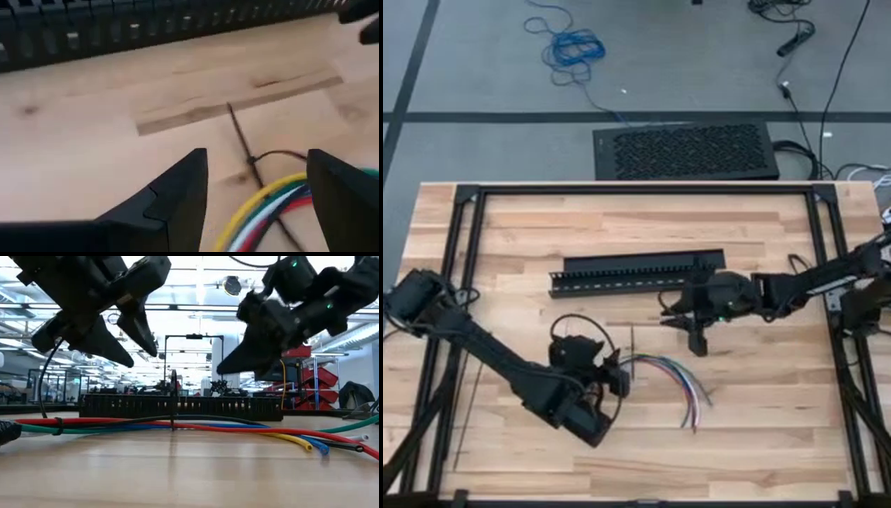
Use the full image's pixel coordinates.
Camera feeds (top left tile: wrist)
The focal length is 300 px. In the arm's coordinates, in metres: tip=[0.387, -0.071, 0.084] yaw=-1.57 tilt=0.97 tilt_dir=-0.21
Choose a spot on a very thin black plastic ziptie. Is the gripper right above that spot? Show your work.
Very thin black plastic ziptie: at (245, 141)
Spot straight below the gripper: (207, 221)
Gap right in the image ≈ 0.026 m
Gap up in the image ≈ 0.059 m
Image right, in the arm's axes = (cos(yaw), sin(yaw)) = (cos(-1.57), sin(-1.57)) = (0.001, -1.000)
Image up, in the arm's axes = (-sin(yaw), cos(yaw)) = (1.000, 0.001)
Move = gap right × image right + gap up × image up = 0.026 × (0.001, -1.000) + 0.059 × (1.000, 0.001) = (0.059, -0.026) m
New position = tip + move = (0.387, -0.071) + (0.059, -0.026) = (0.446, -0.097) m
Length of the move = √(0.059² + (-0.026)²) = 0.064 m
Lined up (within 0.02 m)? 0.064 ≥ 0.02, so no
